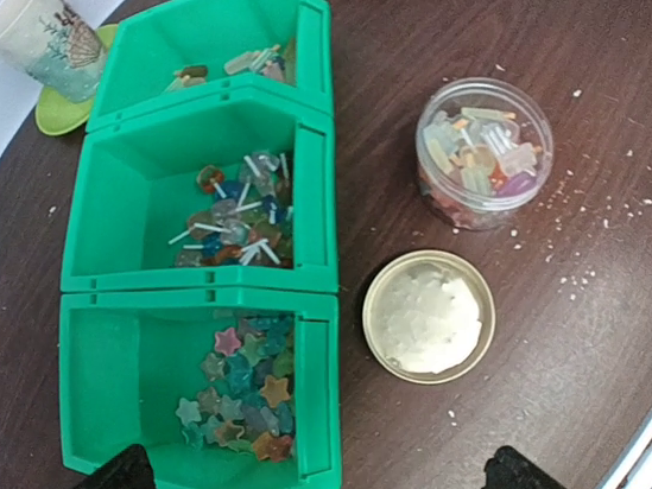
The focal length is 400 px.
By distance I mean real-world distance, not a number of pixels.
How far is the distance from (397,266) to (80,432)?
0.803 ft

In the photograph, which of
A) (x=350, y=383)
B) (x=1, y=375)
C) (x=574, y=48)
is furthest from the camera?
(x=1, y=375)

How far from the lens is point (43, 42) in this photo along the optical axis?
278mm

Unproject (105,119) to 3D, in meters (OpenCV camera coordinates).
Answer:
(-0.162, -0.095, 0.256)

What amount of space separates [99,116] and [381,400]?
0.954ft

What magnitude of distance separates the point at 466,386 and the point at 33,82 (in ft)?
1.96

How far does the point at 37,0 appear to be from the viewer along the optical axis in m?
0.25

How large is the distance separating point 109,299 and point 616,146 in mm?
380

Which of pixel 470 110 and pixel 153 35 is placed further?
pixel 153 35

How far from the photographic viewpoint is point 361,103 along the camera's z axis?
0.30 m

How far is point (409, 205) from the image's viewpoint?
27.7cm

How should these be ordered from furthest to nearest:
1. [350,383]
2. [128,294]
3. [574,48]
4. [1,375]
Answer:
1. [1,375]
2. [574,48]
3. [350,383]
4. [128,294]

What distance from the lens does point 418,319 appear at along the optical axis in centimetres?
25.6

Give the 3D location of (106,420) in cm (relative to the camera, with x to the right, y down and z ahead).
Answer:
(-15.8, 12.5, 23.8)

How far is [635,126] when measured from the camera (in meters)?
0.25

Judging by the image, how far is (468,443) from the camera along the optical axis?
9.03 inches

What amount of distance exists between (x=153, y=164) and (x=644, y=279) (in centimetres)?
38.6

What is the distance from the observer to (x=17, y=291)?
1.122 ft

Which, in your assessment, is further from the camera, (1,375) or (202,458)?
(1,375)

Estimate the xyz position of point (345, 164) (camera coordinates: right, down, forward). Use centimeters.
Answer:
(1.4, -6.0, 29.4)

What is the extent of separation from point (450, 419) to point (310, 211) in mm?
162

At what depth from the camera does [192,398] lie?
0.890 ft
